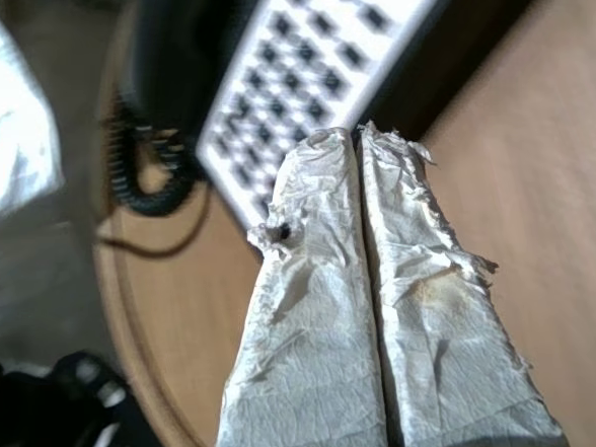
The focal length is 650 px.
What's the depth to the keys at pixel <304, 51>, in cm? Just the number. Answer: 27.5
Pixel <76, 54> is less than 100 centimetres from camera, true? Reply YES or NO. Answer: YES
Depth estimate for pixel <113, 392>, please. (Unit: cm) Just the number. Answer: 69.8
